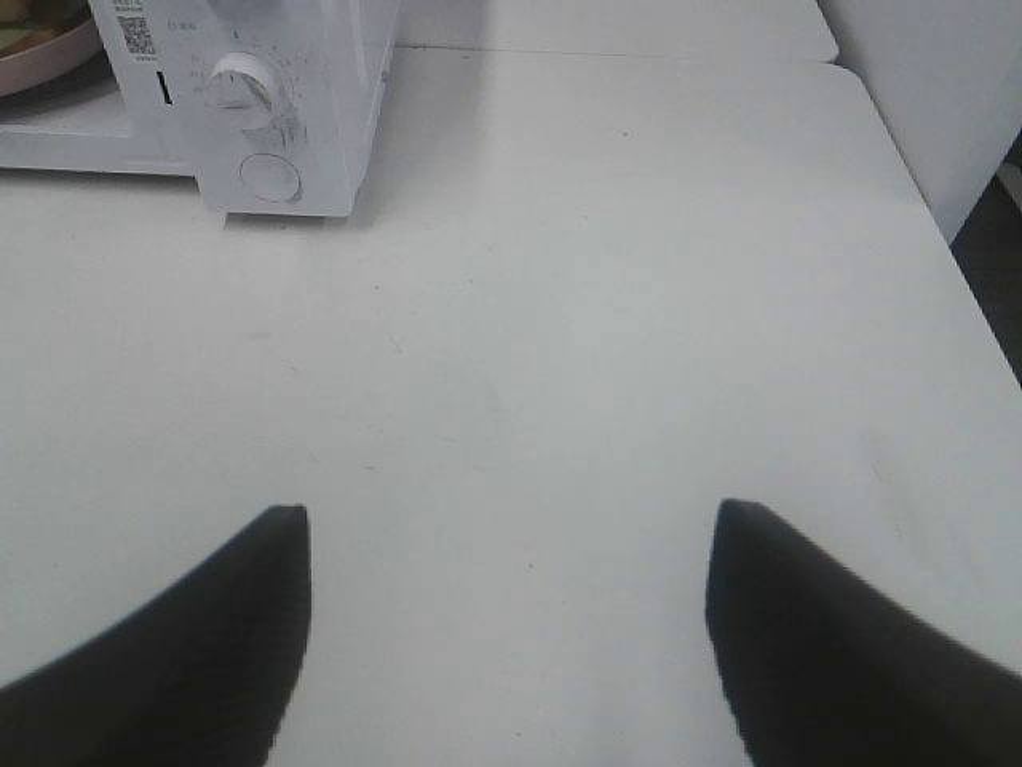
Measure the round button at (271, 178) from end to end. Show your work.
Physical span: about 3.5 cm
Endpoints: (241, 178), (299, 178)
Span in pixels = 299 - 241 = 58 px
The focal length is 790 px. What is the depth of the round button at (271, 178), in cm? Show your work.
Distance = focal length * physical span / span in pixels = 790 * 3.5 / 58 = 47.7 cm
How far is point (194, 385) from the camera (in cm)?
44.4
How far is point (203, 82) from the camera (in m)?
0.444
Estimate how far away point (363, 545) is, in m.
0.385
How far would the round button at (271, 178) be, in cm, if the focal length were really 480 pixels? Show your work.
Distance = focal length * physical span / span in pixels = 480 * 3.5 / 58 = 29.0 cm
